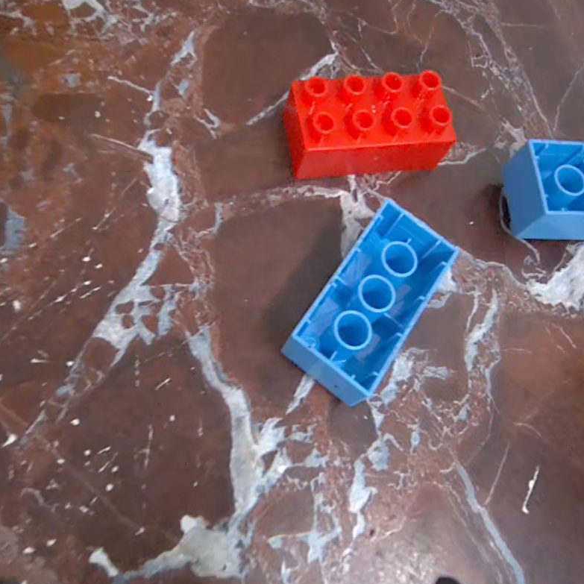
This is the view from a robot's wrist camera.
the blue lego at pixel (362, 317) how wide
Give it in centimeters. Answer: Around 3.2 cm, I'd say.
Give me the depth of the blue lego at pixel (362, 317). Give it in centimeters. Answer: That's 17.2 cm.
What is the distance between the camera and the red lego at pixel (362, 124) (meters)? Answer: 0.200 m from the camera.
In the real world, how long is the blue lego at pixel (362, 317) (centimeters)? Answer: About 6.8 cm.
